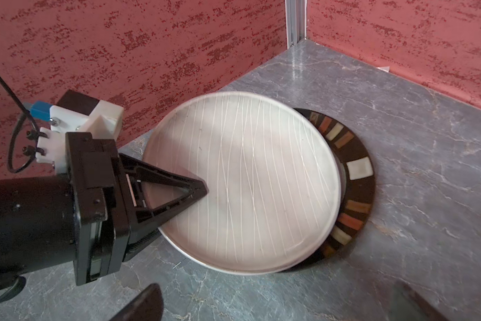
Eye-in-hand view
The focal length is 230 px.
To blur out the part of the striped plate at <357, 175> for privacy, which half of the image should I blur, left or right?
right
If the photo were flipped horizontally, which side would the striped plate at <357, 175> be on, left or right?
left
